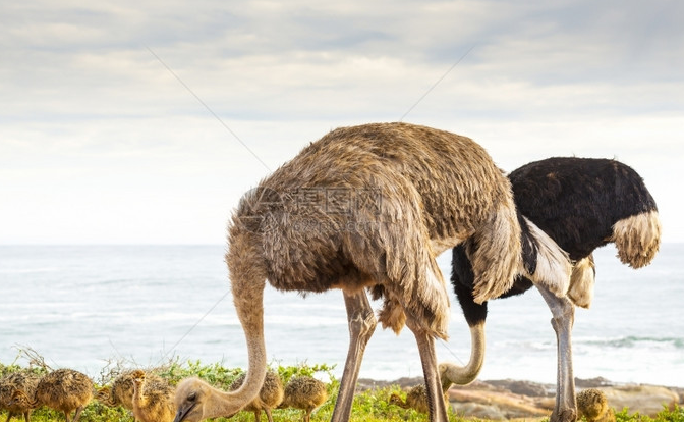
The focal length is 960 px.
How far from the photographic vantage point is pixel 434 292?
23.7ft

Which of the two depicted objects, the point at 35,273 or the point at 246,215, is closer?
the point at 246,215

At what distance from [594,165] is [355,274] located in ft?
14.2

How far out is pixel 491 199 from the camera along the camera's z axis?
7.99 m

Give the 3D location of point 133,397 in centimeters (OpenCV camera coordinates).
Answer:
(-190, 170, 873)

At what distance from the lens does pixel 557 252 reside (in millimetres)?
10189

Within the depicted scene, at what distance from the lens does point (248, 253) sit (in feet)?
24.1

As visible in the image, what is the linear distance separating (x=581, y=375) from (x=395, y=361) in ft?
19.7

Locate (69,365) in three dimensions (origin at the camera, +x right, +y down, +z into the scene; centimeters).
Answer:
(-906, 513, 3179)

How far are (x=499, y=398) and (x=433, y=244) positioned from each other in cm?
1257

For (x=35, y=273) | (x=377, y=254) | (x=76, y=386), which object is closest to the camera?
(x=377, y=254)

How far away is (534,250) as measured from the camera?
32.7 feet

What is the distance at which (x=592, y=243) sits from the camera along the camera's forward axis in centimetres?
1039

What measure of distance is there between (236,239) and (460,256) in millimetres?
3558

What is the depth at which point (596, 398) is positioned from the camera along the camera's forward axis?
456 inches

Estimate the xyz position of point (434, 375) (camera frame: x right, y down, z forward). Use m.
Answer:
(0.73, 1.30, 7.64)

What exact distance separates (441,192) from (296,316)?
3877cm

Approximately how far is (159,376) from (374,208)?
4.25 meters

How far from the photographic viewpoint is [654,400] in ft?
64.8

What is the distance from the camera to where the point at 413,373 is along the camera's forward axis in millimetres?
31440

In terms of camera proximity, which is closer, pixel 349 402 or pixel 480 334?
pixel 349 402

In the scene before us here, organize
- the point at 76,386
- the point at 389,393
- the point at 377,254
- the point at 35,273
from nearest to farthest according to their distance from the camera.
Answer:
the point at 377,254, the point at 76,386, the point at 389,393, the point at 35,273

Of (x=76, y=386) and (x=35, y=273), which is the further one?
(x=35, y=273)
